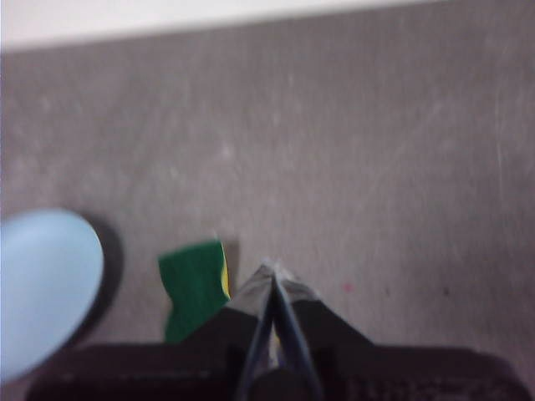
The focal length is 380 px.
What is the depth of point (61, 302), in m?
0.41
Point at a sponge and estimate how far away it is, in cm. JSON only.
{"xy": [195, 288], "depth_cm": 36.5}
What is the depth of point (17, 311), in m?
0.42
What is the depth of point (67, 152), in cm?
55.6
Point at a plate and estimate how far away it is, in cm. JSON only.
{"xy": [46, 288], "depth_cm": 42.5}
